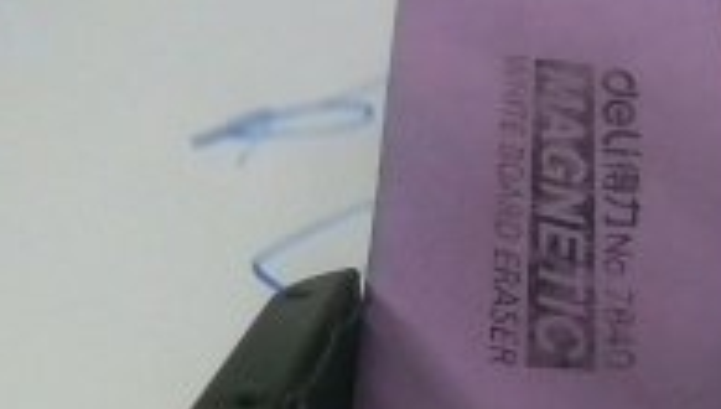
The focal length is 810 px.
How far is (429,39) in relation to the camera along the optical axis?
0.376 ft

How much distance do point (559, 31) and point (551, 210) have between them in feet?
0.097

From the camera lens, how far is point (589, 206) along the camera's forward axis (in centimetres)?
9.7

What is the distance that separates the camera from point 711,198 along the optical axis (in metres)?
0.095

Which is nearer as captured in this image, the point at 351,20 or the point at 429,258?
the point at 429,258

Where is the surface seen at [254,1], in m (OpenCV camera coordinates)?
(-0.027, -0.054, 0.233)

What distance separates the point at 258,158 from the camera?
0.665 ft

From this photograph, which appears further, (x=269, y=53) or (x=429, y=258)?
(x=269, y=53)

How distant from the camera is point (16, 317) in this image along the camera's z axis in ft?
0.652

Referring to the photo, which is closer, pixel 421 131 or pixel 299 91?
pixel 421 131

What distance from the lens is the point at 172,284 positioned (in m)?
0.190

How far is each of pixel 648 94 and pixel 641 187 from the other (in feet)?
0.050

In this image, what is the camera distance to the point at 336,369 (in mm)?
85

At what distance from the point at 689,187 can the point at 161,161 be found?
0.478ft

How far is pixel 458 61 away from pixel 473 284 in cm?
3.3

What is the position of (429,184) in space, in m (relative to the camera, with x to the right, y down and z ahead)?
(0.009, -0.002, 0.101)

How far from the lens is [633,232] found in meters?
0.094

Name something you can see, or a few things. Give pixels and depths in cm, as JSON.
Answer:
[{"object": "ink", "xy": [284, 128], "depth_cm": 20.5}]
